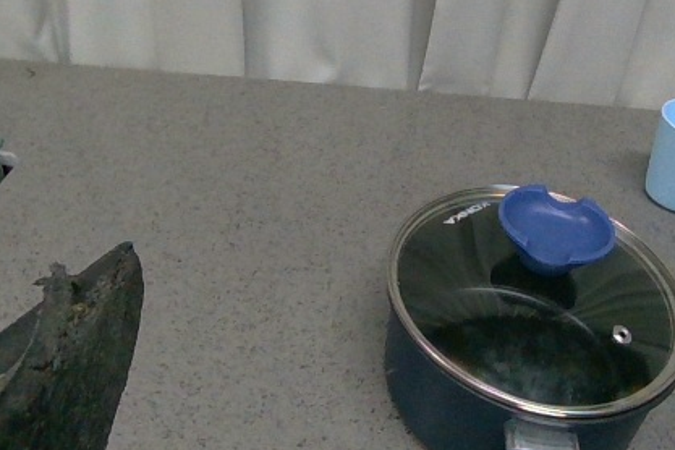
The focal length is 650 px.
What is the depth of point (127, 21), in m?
0.713
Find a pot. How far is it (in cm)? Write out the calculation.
Position in the image: (526, 374)
Edge pixels: (388, 275), (645, 413)
Apparent size = sqrt((645 - 388)^2 + (413 - 275)^2) = 292 px
Actual size ≈ 14.3 cm
Distance = focal length * actual size / apparent size = 650 * 14.3 / 292 = 31.8 cm
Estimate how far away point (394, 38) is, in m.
0.700
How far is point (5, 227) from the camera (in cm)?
51.2
